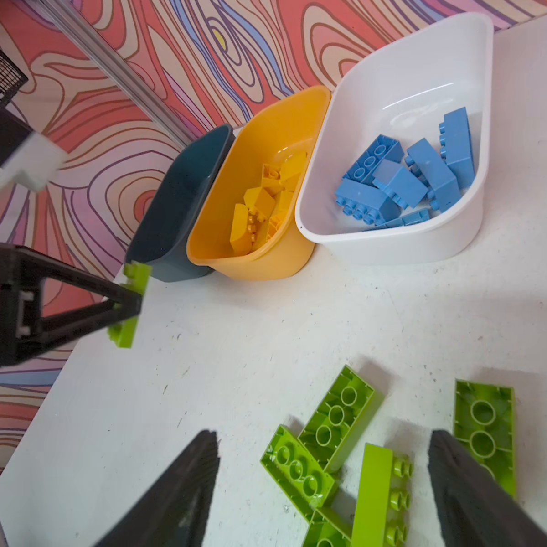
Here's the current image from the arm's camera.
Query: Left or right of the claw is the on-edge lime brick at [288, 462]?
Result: left
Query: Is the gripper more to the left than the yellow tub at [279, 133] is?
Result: nope
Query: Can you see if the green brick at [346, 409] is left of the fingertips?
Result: nope
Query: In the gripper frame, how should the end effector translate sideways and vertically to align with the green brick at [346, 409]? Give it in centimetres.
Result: 2.3 cm to the right; 10.0 cm down
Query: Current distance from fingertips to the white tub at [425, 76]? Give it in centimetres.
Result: about 38.6 cm
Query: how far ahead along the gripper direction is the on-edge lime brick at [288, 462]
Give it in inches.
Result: about 3.5 in
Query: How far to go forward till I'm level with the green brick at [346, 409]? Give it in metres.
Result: about 0.099 m
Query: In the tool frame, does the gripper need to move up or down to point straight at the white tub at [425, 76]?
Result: up
